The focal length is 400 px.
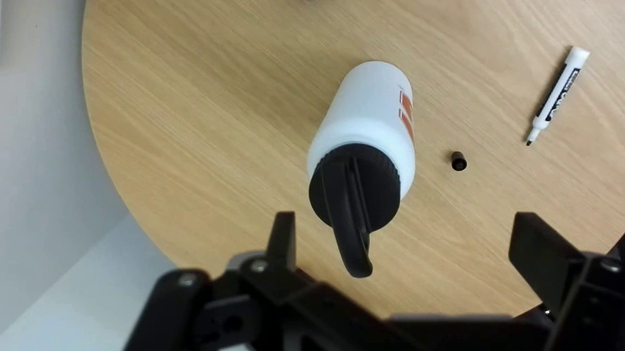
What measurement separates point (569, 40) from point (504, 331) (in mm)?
450

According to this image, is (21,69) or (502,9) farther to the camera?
(21,69)

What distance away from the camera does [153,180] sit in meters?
0.643

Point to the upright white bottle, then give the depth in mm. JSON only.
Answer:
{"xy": [365, 108], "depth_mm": 333}

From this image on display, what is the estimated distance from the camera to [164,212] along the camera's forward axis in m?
0.672

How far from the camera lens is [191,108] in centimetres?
56.4

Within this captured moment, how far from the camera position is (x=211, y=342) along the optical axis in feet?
0.368

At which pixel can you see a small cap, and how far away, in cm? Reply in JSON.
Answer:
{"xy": [459, 161], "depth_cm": 49.5}

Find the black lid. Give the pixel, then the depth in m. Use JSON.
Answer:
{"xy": [351, 203], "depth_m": 0.266}

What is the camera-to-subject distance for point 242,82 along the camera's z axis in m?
0.529

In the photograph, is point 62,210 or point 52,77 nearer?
point 52,77

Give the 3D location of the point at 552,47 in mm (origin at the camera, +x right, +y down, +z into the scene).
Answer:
(264, -141, 435)

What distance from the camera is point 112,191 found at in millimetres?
864

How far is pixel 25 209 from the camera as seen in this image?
2.122ft

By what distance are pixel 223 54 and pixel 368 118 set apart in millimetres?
278

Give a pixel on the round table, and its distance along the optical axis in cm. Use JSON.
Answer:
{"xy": [192, 138], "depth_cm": 58.8}

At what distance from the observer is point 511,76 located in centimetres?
45.7

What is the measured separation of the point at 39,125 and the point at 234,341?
2.024 ft

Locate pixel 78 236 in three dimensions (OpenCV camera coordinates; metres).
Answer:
(-0.475, 0.124, 0.830)

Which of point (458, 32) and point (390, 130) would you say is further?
point (458, 32)

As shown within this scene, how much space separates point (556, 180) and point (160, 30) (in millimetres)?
540
